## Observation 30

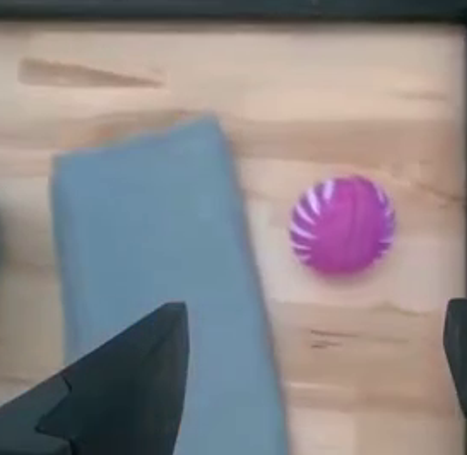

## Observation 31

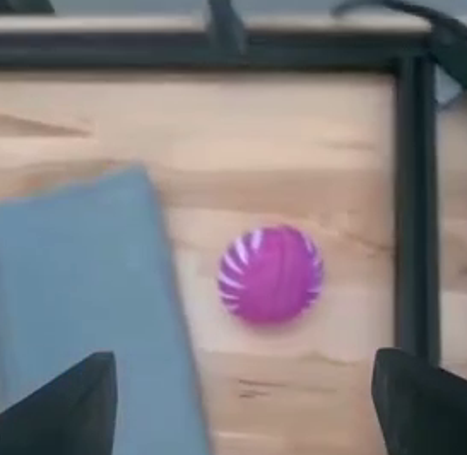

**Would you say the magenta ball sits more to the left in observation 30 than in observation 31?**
no

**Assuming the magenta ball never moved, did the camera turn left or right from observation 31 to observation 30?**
left

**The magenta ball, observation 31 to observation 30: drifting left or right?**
right

